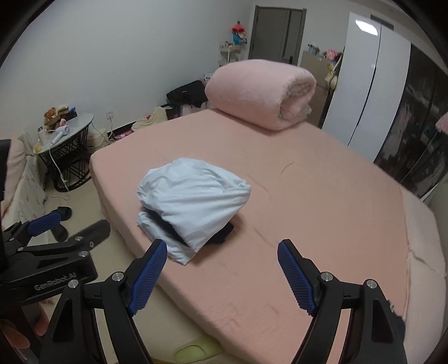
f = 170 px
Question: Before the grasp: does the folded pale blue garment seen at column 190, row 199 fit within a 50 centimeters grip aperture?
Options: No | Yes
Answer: Yes

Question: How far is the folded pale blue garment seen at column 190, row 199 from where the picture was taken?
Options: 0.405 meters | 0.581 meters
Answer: 0.405 meters

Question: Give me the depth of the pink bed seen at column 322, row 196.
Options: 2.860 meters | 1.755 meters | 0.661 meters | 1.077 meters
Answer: 0.661 meters

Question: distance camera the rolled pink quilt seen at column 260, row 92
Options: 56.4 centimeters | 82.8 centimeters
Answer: 82.8 centimeters

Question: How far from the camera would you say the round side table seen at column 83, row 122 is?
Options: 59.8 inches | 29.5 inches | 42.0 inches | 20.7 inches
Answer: 42.0 inches

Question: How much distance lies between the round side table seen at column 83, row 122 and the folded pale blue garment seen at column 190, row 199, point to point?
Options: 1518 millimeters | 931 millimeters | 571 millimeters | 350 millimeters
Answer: 1518 millimeters

